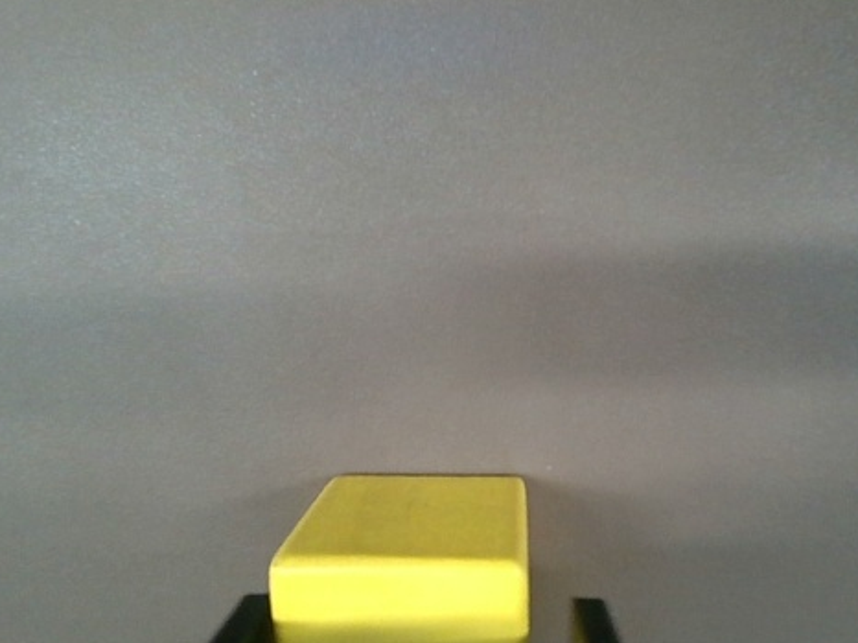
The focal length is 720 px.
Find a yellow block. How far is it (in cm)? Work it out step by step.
Location: (400, 577)
Edges: (277, 631), (527, 631)
Size in the image = 527 − 277 = 250 px
True size ≈ 4.7 cm
Distance = focal length × true size / size in the image = 720 × 4.7 / 250 = 13.5 cm
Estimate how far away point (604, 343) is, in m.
0.170
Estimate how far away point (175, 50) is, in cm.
16.2
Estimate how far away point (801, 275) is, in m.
0.165
